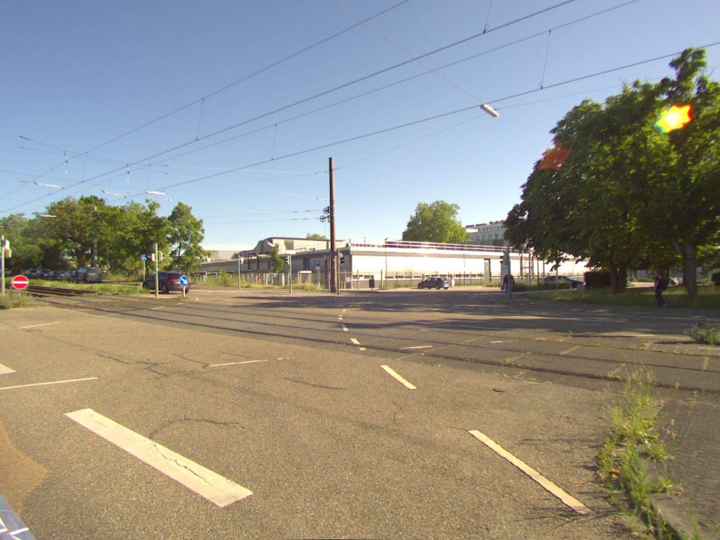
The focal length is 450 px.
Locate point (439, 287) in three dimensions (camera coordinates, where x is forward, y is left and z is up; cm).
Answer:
(5397, -946, -204)

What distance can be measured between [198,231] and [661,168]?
157 feet

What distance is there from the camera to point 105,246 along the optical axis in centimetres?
6501

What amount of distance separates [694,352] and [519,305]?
1758 cm

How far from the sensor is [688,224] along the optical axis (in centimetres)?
2317

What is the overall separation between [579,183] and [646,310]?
12460 millimetres

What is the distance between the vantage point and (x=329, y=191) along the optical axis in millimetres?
37601

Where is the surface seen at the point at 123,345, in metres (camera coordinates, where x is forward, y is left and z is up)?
(9.68, 5.21, -1.63)

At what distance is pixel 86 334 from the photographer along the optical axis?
1165 cm

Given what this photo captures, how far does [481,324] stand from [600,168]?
1802 cm

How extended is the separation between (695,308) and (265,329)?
65.7ft

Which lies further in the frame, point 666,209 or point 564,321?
point 666,209

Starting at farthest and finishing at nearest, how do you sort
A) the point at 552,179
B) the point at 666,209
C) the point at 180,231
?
the point at 180,231
the point at 552,179
the point at 666,209

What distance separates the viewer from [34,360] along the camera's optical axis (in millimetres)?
7937

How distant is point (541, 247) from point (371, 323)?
2059 cm

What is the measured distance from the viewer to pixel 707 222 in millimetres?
23657

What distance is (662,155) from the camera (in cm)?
2735

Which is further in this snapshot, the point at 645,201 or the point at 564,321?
the point at 645,201

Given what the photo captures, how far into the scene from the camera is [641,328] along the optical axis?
43.0ft

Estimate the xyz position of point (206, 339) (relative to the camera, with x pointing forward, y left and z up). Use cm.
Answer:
(1053, 366, -160)

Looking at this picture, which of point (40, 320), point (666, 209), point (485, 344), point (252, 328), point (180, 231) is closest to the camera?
point (485, 344)

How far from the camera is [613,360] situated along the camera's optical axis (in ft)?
25.6

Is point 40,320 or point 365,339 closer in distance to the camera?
point 365,339
